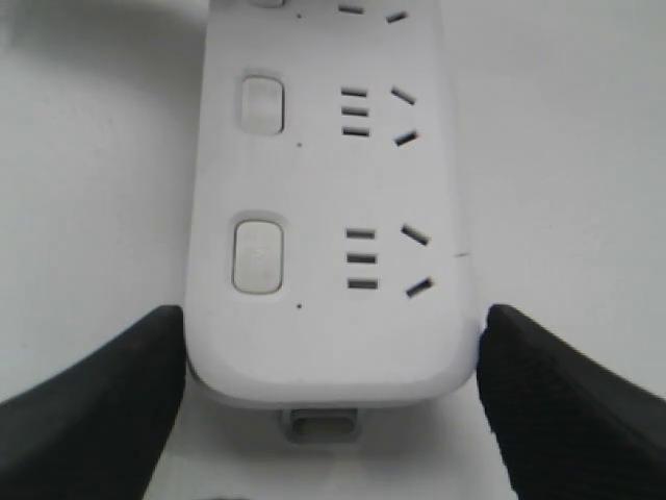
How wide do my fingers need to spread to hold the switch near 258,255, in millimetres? The switch near 258,255: about 10 millimetres.
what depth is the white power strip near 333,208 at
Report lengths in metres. 0.114 metres from the camera.
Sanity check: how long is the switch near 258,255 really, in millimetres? 16 millimetres or so.
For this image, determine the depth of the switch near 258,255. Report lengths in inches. Maybe 4.3 inches.
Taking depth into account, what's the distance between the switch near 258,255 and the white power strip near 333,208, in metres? Close to 0.020 metres.
